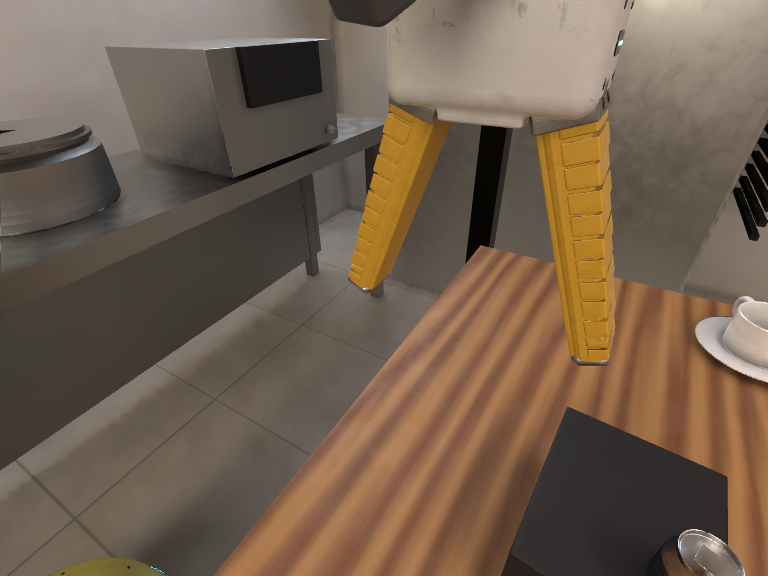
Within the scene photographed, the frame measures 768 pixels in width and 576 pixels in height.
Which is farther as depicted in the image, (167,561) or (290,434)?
(290,434)

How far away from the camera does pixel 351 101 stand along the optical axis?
8.245 feet

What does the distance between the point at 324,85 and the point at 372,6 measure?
1234 millimetres

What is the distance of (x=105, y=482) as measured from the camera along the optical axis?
4.056ft

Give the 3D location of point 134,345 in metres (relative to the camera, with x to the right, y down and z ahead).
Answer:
(-0.875, 0.202, 1.397)

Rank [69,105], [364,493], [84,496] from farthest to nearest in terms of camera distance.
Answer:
[69,105] → [84,496] → [364,493]

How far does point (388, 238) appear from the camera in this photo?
9.12 inches

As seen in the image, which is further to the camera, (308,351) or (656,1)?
(308,351)

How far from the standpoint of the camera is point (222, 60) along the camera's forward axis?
2.930ft

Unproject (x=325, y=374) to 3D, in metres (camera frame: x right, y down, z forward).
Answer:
(-0.234, 0.347, 1.596)

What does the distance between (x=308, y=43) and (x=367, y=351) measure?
1131mm

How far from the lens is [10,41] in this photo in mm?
1191

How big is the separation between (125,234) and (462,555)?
0.82m

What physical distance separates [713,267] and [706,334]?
1.75 m

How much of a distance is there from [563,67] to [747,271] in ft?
7.92

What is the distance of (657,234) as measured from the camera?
140.9 cm

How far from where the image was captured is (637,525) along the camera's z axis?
30.3 cm

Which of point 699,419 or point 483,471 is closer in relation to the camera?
point 483,471

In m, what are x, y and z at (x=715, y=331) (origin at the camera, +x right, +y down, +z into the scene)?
(0.516, 0.068, 0.619)

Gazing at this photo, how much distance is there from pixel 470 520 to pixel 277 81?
1043 millimetres

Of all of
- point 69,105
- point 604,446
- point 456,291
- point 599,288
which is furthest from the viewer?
point 69,105

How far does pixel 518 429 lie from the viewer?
0.49 meters

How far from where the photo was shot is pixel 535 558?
0.29m
